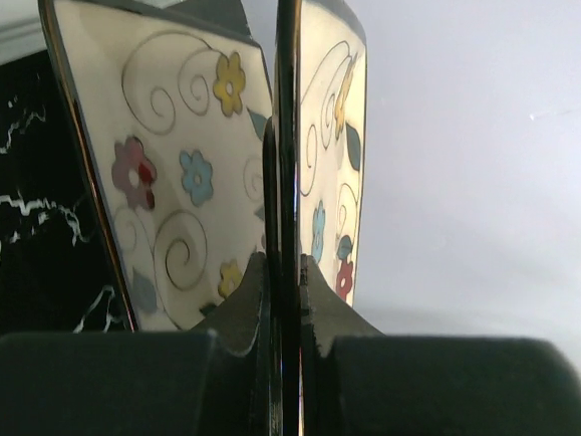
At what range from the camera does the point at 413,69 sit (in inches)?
13.61

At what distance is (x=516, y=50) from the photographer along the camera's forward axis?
12.35 inches

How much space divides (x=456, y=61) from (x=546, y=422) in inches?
14.11

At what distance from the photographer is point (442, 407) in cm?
3.2

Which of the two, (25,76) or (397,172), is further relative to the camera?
(397,172)

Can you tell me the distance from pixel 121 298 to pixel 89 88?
9.0 cm

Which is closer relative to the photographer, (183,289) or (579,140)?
(183,289)

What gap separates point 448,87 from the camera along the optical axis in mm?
346

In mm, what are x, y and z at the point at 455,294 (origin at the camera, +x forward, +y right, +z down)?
(484, 206, 96)

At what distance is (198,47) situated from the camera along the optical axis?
24.0 cm

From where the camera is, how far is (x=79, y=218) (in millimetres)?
180

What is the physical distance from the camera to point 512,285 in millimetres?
451

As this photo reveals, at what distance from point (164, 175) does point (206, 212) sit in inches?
1.68

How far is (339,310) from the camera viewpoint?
0.093 metres

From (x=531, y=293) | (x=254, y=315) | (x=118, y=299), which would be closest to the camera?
(x=254, y=315)

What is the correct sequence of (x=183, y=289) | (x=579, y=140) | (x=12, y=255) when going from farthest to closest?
(x=579, y=140), (x=183, y=289), (x=12, y=255)

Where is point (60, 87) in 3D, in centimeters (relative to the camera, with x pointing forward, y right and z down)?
(15.4, -9.1, -5.1)

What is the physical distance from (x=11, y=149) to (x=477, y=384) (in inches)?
7.06

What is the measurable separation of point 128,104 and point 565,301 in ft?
1.626

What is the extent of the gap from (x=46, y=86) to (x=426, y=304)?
0.472m

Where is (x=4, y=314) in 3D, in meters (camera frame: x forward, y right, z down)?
(0.147, -0.107, 0.036)

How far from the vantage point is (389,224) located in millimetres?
450

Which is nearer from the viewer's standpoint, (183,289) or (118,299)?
(118,299)
